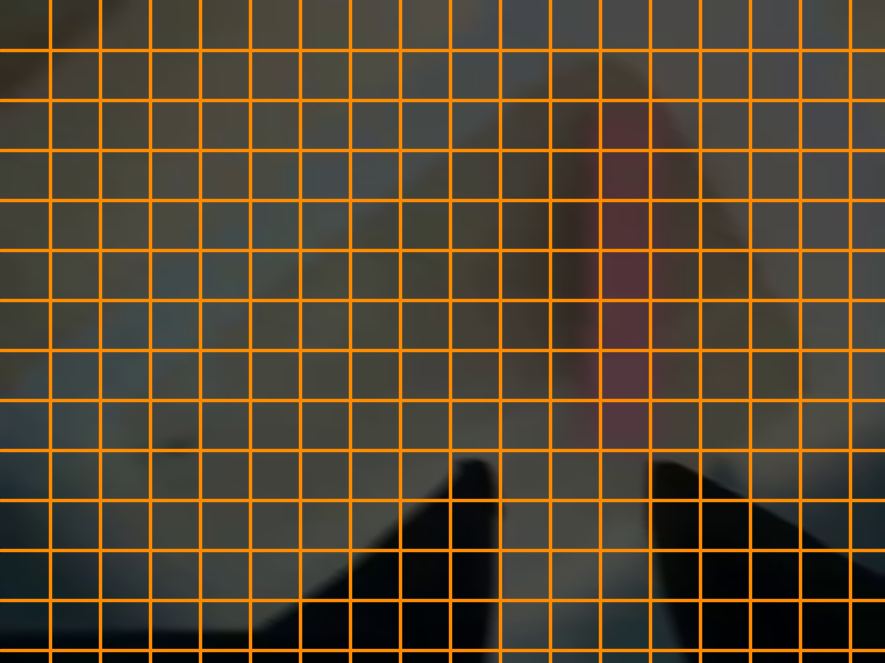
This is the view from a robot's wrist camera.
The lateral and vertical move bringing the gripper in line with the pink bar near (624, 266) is 0.7 in right and 0.9 in up.
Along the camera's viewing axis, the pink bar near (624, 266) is 7.0 in out.
